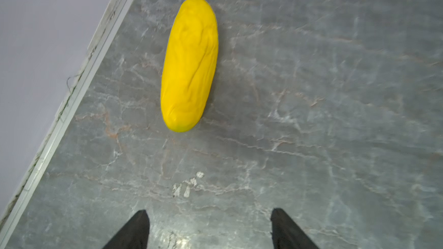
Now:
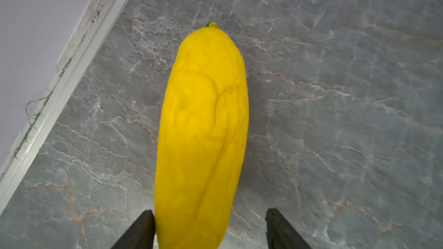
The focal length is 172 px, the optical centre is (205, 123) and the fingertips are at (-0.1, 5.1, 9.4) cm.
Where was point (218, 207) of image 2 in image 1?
[201, 86]
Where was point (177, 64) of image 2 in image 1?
[181, 11]
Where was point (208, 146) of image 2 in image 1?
[197, 49]
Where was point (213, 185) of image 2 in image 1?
[199, 73]
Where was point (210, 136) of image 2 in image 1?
[199, 45]
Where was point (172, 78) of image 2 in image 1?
[178, 17]
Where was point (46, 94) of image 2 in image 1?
[80, 72]
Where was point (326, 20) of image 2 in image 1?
out of view
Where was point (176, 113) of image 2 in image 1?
[181, 33]
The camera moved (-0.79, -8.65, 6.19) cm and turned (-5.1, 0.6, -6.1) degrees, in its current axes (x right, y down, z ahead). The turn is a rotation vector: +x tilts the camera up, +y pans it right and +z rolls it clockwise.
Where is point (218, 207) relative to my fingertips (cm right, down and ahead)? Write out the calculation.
Match in image 1: (201, 86)
Lens distortion: small
Without the rotation = (201, 86) rotated by (5.1, -0.6, 6.1) degrees = (204, 69)
Shift in y = 69 - 207 = -138 px
Pixels from centre = 69 - 123 = -54 px
Depth = (focal length * move down - pixels from centre * move ahead) / shift = (172 * (-8.65) - (-54) * 6.19) / (-138) = (-1487.8 - (-334.26)) / (-138) = -1153.54 / (-138) = 8.4 cm
Right of the camera ~ 0.6 cm
Down from the camera ~ 3.9 cm
Offset = (right, down, depth) - fingertips = (0.6, 3.9, 8.4) - (-0.1, 5.1, 9.4) = (0.7, -1.2, -1.0) cm
If I closed now, would that point be between the fingertips? maybe
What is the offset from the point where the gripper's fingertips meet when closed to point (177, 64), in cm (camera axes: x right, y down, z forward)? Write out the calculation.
Match in image 1: (181, 11)
Lens distortion: small, but non-square pixels can throw off triangulation
Depth by eye ~ 9.4 cm
Right of the camera ~ -1.5 cm
Down from the camera ~ -3.0 cm
Offset = (right, down, depth) - fingertips = (-1.5, -3.0, 9.4) - (-0.1, 5.1, 9.4) = (-1.4, -8.1, 0.0) cm
If I closed now, would that point be between the fingertips? no
